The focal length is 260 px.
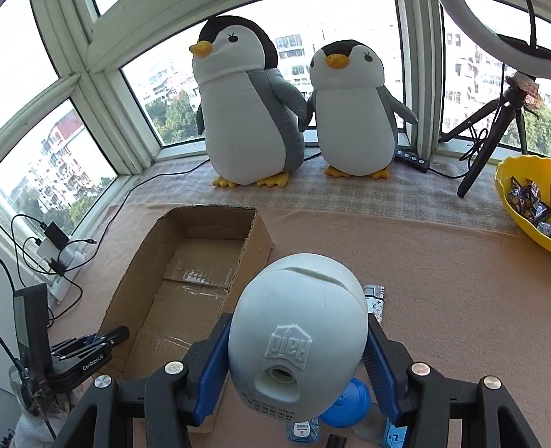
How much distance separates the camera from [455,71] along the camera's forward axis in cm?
28.4

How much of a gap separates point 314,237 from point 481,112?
12.68 inches

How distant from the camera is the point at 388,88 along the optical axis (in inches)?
14.50

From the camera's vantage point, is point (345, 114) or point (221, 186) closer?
point (345, 114)

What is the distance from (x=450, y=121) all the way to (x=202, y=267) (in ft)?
1.550

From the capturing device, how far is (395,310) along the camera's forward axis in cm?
23.4

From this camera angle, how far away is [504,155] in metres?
0.317

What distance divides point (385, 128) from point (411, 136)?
10.3 centimetres

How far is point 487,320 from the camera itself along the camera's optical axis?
188 millimetres

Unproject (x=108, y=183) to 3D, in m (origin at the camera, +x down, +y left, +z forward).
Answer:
(-0.130, 0.489, 0.634)

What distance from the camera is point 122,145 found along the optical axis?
60.2cm

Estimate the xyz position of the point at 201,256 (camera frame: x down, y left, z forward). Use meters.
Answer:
(0.045, 0.108, 0.357)

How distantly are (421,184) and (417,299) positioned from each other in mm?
193

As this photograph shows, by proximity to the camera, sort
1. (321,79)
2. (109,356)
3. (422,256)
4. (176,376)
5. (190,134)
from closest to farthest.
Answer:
1. (176,376)
2. (109,356)
3. (422,256)
4. (321,79)
5. (190,134)

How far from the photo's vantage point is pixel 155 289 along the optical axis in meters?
0.337

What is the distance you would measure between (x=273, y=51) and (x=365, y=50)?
5.53 inches

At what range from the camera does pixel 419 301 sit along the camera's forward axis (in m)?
0.232

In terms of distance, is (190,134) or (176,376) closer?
(176,376)

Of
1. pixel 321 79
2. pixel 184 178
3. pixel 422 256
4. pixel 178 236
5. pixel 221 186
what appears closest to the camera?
pixel 422 256

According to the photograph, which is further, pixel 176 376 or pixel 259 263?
pixel 259 263

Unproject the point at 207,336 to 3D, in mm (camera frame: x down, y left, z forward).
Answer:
(128, 81, 270)

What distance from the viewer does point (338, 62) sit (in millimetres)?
273

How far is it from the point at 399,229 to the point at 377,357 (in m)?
0.259
